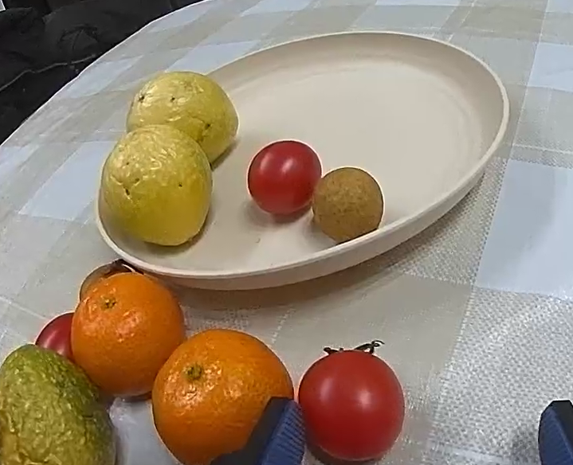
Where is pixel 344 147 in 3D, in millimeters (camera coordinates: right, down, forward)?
(29, -44, 249)

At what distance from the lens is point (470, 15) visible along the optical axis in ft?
1.207

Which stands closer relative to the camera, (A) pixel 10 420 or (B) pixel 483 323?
(A) pixel 10 420

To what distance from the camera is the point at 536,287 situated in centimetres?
16.0

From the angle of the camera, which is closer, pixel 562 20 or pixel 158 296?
pixel 158 296

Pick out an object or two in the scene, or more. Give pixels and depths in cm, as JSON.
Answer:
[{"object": "stemmed tomato", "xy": [352, 404], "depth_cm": 12.3}]

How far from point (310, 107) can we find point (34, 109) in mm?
753

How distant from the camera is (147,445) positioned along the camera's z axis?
0.531 feet

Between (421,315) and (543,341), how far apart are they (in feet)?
0.144

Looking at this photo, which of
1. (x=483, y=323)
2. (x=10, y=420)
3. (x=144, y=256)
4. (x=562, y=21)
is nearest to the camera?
(x=10, y=420)

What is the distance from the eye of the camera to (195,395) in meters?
0.131

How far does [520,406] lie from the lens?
13.1cm

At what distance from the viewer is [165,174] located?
202 mm

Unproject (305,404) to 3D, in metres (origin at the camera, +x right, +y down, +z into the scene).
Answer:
(0.004, 0.048, 0.131)

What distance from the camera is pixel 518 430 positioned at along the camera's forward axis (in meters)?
0.125

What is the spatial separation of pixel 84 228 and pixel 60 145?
6.21 inches

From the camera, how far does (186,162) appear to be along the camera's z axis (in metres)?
0.207

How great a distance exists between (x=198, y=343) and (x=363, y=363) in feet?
0.164
